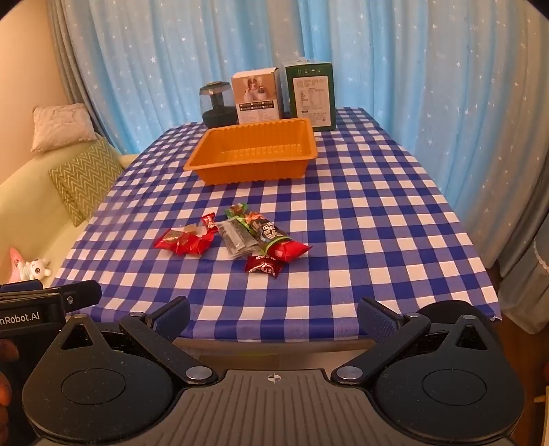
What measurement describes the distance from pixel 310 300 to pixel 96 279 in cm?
38.2

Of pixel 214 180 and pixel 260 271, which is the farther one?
pixel 214 180

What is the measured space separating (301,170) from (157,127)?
1.153 metres

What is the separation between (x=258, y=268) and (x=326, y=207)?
0.180m

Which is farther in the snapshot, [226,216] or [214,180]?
[214,180]

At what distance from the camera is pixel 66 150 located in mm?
1066

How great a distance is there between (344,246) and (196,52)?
1.083 m

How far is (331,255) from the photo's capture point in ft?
1.213

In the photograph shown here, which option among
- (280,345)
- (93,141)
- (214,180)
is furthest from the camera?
(93,141)

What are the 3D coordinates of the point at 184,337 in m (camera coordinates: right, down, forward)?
(-0.112, 0.125, 0.291)

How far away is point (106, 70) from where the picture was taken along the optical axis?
1035 mm

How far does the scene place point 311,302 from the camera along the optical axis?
12.45 inches

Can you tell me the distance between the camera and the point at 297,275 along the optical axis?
0.351m

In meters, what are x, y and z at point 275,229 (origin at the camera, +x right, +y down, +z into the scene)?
(0.002, -0.012, 0.386)

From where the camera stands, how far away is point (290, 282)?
34.5 cm

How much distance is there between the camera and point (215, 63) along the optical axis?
2.996ft

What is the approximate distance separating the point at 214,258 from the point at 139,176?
44.7cm

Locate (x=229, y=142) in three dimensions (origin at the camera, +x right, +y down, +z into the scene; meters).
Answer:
(-0.118, -0.254, 0.647)

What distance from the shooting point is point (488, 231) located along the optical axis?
100.2 cm

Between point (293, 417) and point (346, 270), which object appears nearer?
point (293, 417)

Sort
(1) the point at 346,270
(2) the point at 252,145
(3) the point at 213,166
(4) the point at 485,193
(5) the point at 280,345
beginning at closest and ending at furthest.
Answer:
(5) the point at 280,345
(1) the point at 346,270
(3) the point at 213,166
(2) the point at 252,145
(4) the point at 485,193

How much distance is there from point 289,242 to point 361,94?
0.796 metres

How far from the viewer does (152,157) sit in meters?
0.743
